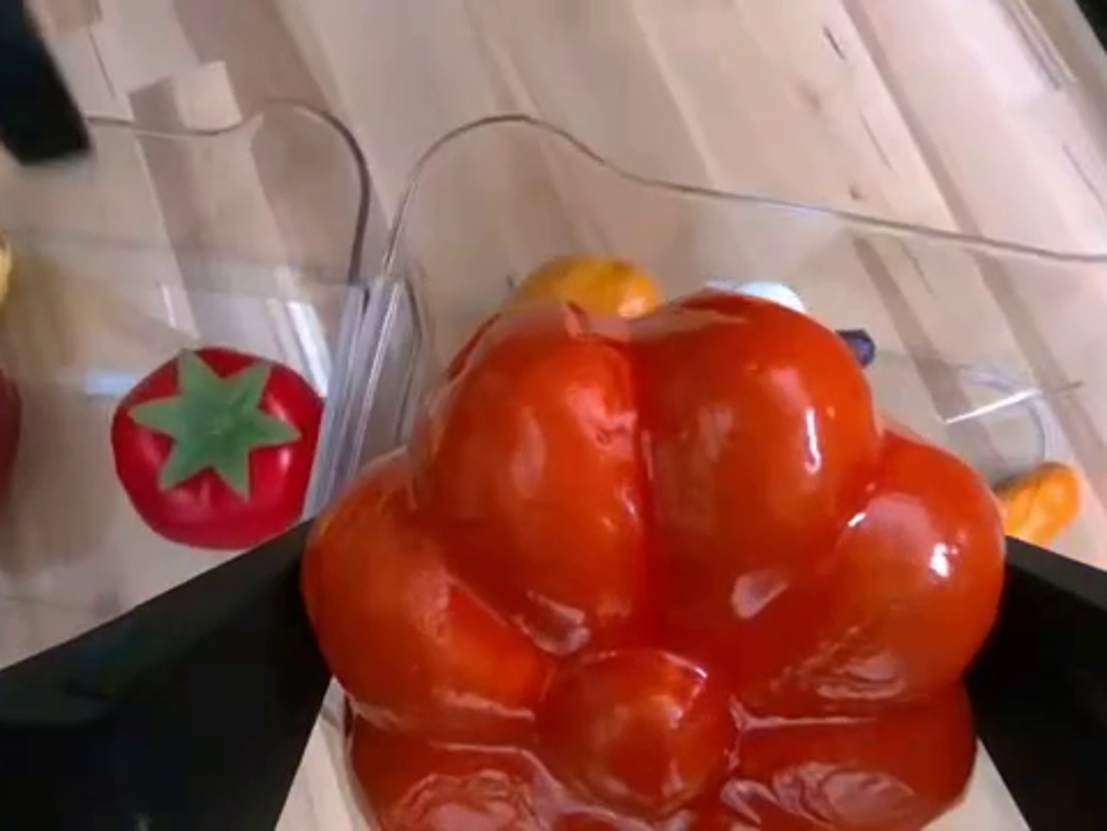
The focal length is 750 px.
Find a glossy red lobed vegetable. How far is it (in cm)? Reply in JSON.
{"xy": [653, 580], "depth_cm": 7.1}
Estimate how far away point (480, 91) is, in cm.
32.7
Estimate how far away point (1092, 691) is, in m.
0.074
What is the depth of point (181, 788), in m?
0.067
